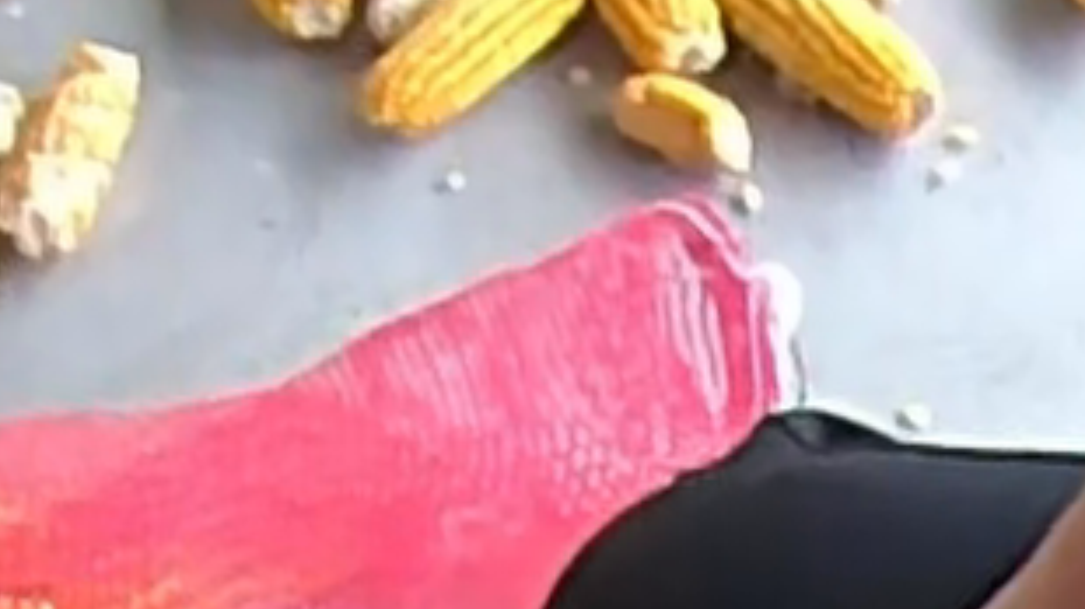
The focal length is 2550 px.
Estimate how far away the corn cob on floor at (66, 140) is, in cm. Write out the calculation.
Edges: (110, 46), (21, 260)
True size: about 10.3 cm
Size in the image = sqrt((110 - 21)^2 + (260 - 46)^2) = 232 px
Distance from the camera = focal length * true size / size in the image = 2550 * 10.3 / 232 = 113.2 cm
